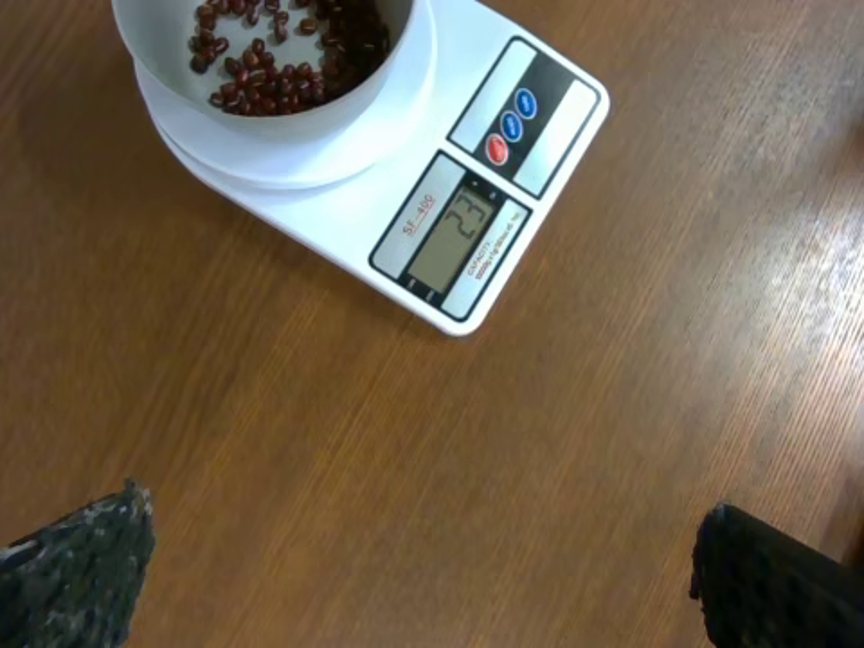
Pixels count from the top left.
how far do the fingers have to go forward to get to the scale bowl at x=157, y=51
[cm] 19.7 cm
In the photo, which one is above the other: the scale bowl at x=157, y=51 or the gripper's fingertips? the scale bowl at x=157, y=51
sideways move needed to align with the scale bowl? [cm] 11.5 cm to the left
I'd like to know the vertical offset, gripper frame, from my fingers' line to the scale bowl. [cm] 6.8 cm up
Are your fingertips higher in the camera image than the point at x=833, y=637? yes
